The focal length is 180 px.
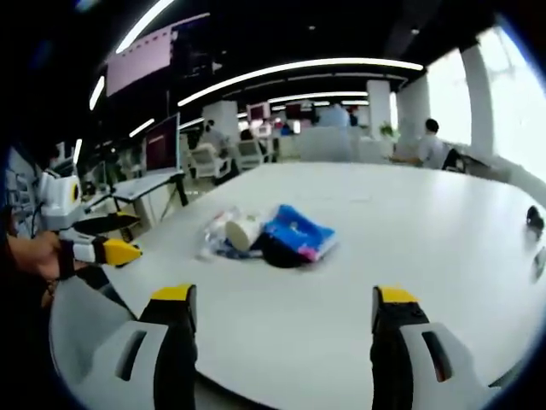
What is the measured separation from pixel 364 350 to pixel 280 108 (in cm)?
616.4

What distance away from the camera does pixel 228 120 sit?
477.0 centimetres

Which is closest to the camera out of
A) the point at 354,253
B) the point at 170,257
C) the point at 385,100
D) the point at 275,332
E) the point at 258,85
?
the point at 275,332

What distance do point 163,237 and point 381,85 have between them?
5900 mm

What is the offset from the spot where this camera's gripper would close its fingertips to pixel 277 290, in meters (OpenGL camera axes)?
(-0.018, -0.081, -0.151)

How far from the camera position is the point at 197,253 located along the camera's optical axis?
0.391 metres

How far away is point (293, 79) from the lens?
4.333 metres

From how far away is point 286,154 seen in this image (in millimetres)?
4778

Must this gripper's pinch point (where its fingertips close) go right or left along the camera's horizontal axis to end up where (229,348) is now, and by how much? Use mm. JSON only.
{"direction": "left", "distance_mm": 82}

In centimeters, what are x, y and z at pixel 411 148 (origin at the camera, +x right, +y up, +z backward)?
(180.0, 83.4, -193.5)

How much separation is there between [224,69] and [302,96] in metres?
2.804

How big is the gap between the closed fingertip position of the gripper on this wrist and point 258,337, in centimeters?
14.6

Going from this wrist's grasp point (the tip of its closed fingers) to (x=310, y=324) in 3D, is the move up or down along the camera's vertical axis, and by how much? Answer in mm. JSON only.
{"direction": "down", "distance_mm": 105}

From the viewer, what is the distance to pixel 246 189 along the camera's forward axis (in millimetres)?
796

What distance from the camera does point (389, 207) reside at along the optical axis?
0.487m

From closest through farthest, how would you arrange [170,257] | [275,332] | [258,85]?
[275,332]
[170,257]
[258,85]

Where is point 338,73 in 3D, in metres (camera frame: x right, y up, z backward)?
(1.576, 3.739, -3.838)

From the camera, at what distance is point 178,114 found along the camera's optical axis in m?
0.568

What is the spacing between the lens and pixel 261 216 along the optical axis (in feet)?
1.250

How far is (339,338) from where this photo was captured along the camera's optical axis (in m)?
0.183

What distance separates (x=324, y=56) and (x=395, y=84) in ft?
8.933

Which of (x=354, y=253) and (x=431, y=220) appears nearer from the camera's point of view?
(x=354, y=253)

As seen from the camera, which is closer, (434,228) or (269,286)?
(269,286)

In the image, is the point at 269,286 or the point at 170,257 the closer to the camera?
the point at 269,286

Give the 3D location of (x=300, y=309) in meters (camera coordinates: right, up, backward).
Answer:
(0.029, -0.150, -0.239)

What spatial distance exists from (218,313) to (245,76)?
15.316ft

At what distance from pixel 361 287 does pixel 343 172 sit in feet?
2.351
